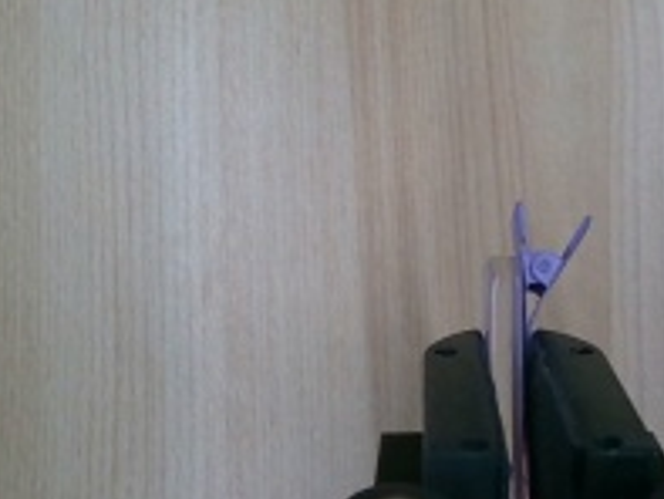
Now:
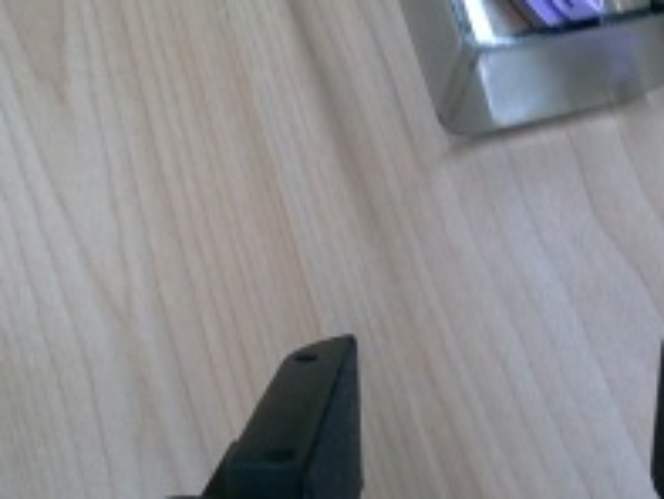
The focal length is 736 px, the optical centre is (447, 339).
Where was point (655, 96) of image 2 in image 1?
out of view
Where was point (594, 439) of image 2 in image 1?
out of view
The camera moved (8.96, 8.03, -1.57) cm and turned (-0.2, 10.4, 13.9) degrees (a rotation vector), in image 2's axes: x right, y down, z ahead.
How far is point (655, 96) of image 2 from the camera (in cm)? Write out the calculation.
In image 1: out of view, so can't triangulate
Estimated depth ≈ 18.4 cm
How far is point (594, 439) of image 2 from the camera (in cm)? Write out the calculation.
In image 1: out of view, so can't triangulate
Estimated depth ≈ 16.9 cm
